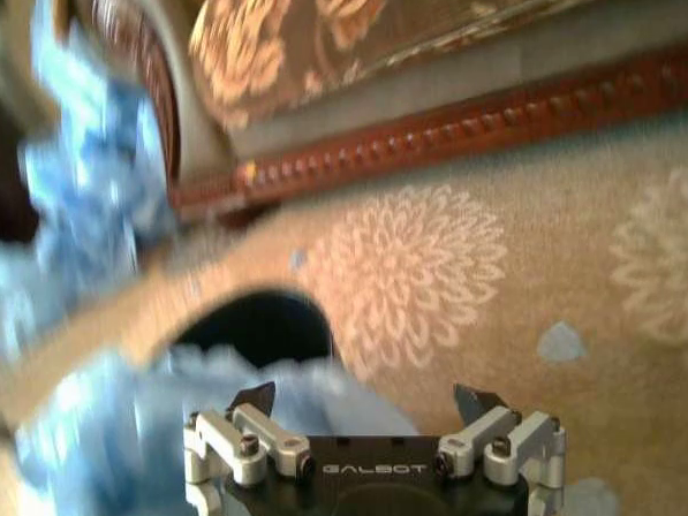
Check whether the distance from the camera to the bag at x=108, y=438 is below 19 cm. Nope.
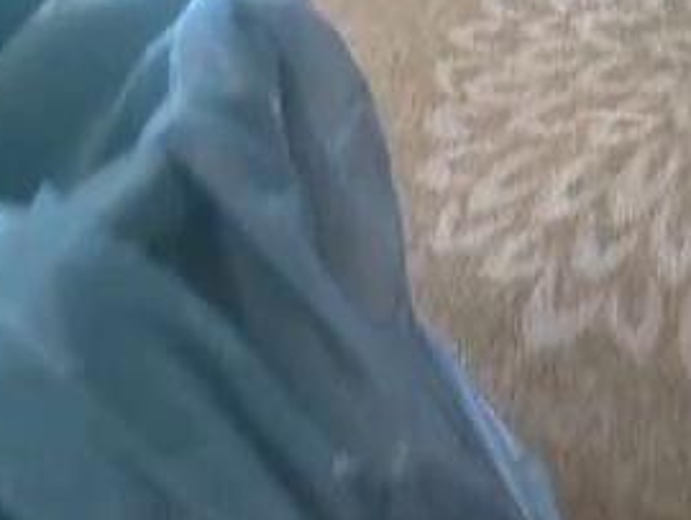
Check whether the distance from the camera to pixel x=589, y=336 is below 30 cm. Nope.
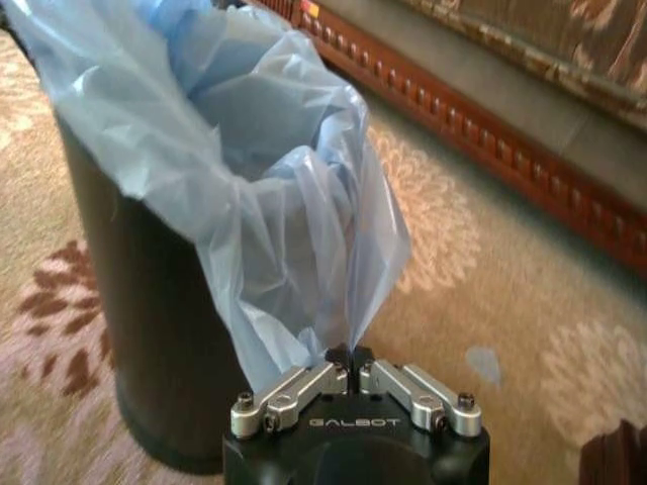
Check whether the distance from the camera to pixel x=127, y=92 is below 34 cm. Yep.
